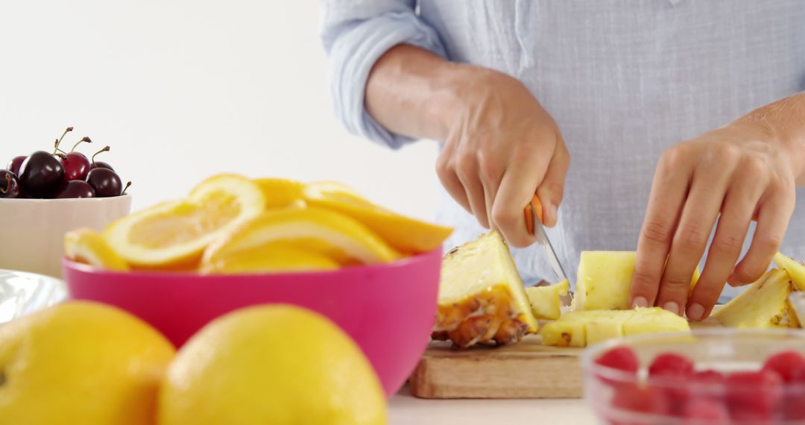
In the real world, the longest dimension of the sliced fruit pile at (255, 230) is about 185 millimetres.
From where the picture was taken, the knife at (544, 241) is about 1066 millimetres away.
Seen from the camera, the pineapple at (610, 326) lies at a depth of 823 millimetres.
